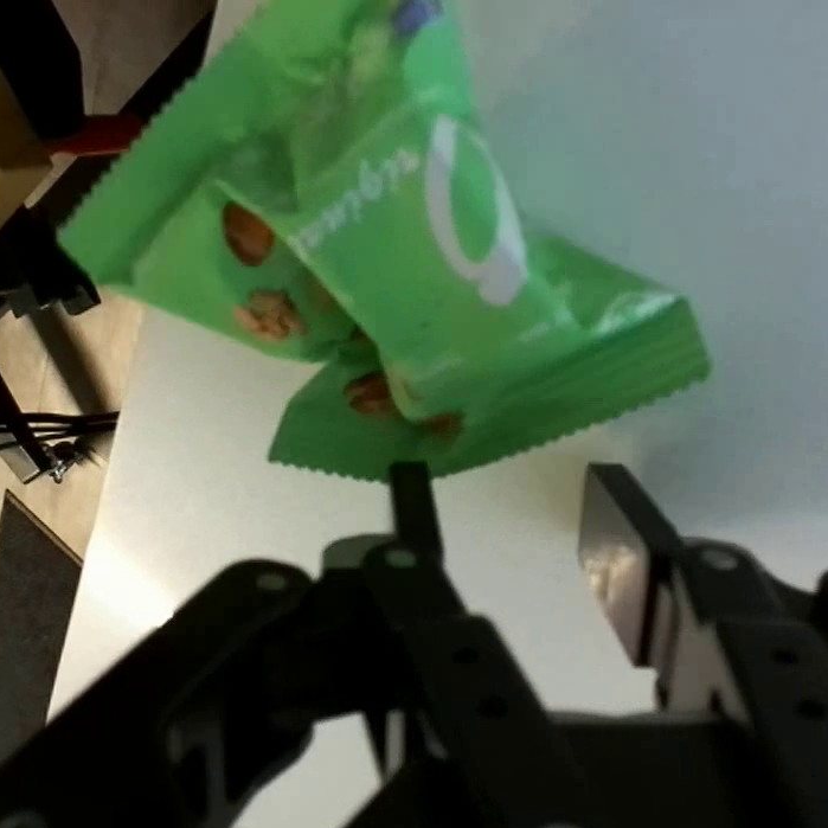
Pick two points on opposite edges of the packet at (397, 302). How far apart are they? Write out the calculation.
Actual size ≈ 8.7 cm
Edge pixels: (205, 66), (520, 453)
Apparent size = √((520 - 205)² + (453 - 66)²) = 499 px
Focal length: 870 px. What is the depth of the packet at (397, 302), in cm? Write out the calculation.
Distance from the camera = focal length × actual size / apparent size = 870 × 8.7 / 499 = 15.2 cm
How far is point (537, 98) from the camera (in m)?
0.156
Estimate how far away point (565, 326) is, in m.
0.139
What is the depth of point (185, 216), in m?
0.158
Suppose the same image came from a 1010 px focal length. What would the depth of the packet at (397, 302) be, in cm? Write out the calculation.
Distance from the camera = focal length × actual size / apparent size = 1010 × 8.7 / 499 = 17.6 cm
